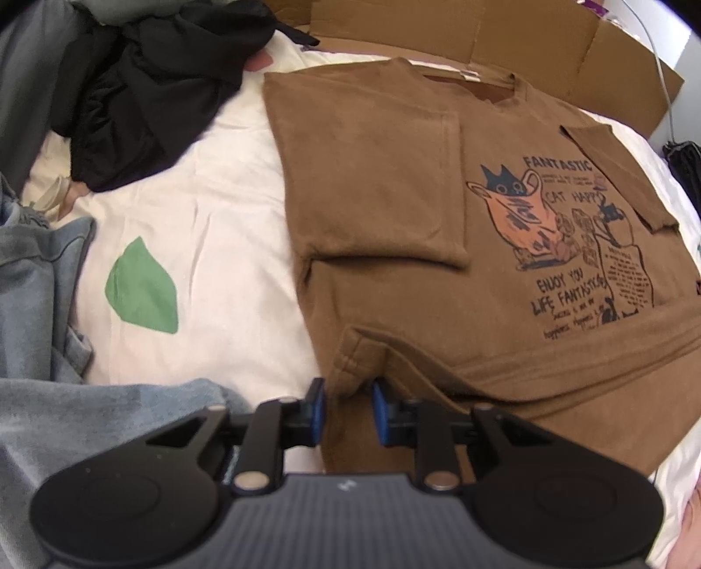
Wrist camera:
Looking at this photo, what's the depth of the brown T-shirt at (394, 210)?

216 mm.

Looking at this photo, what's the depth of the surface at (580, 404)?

173 mm.

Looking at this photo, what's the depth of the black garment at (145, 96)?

208 mm.

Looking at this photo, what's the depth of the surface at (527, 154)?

281 mm.

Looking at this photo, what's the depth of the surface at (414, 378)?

150 mm.

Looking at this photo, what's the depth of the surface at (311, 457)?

147 mm.

